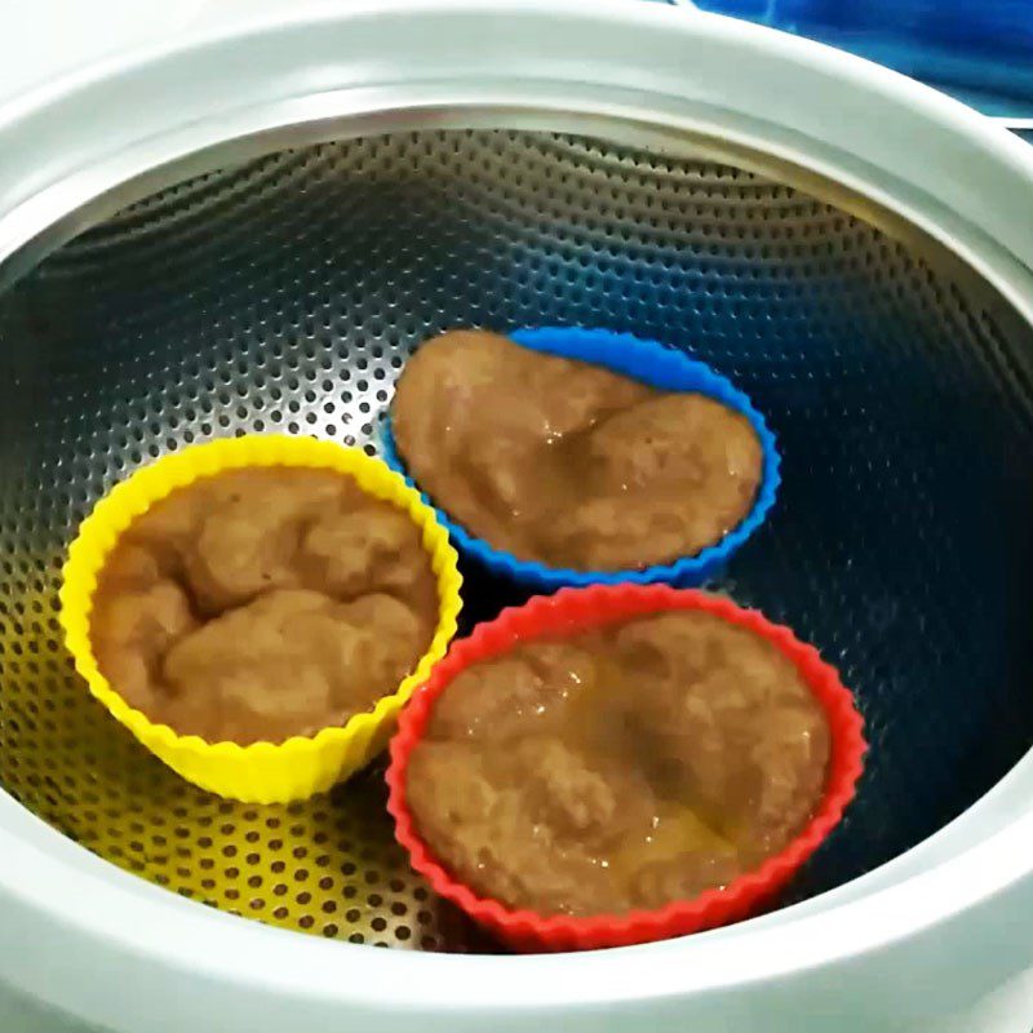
Query: Is the red silicone cupcake mold at <674, 913> small enough across to fit a 40 mm opening?
1: No
2: Yes
Result: 1
Query: Which one is deeper in the image, the blue silicone cupcake mold at <660, 377> or the yellow silicone cupcake mold at <293, 753>?
1: the yellow silicone cupcake mold
2: the blue silicone cupcake mold
Result: 2
Query: Does the yellow silicone cupcake mold at <293, 753> measure wider than 30 mm across?
1: Yes
2: No
Result: 1
